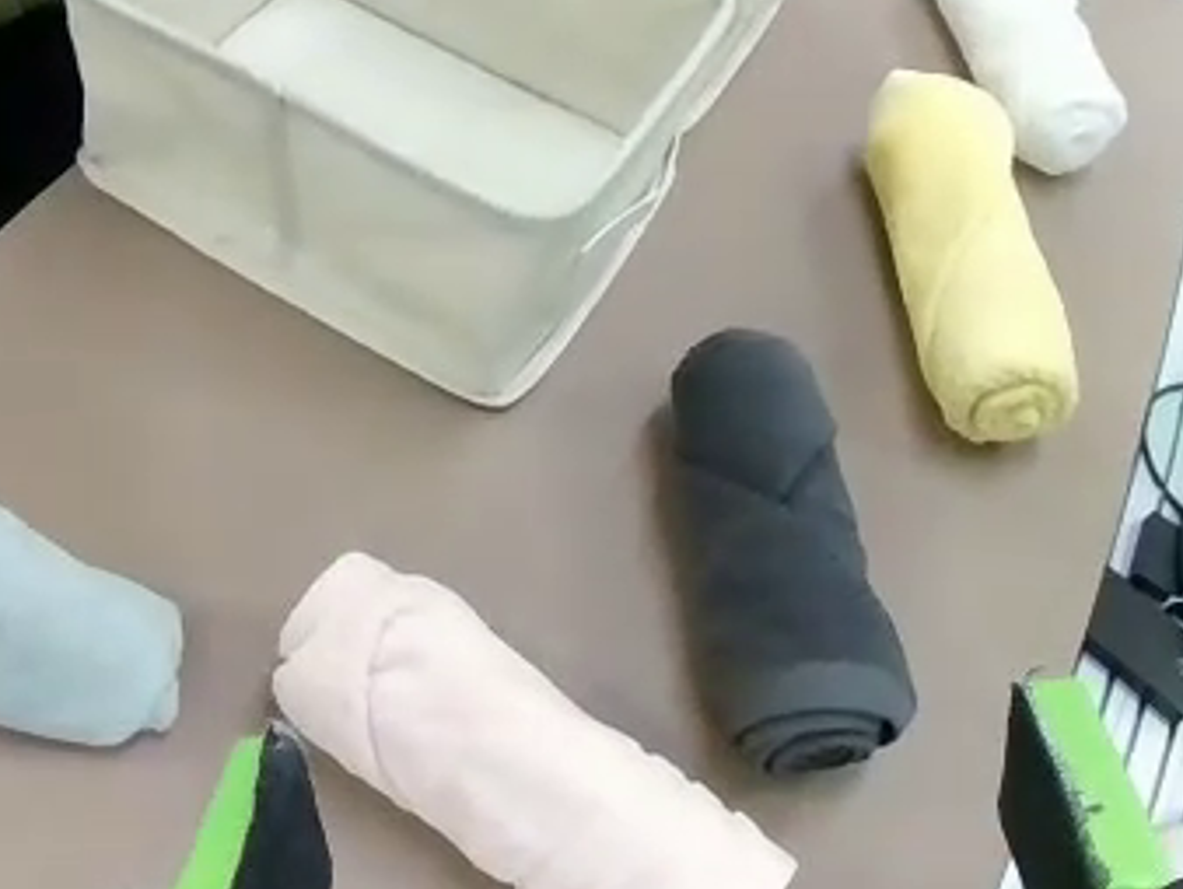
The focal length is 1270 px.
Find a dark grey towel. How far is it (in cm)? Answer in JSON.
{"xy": [799, 659], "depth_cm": 50.4}
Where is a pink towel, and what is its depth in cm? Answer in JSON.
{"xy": [638, 876], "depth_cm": 44.0}
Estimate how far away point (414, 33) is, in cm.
75.4
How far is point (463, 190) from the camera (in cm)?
51.4
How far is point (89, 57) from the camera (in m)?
0.58
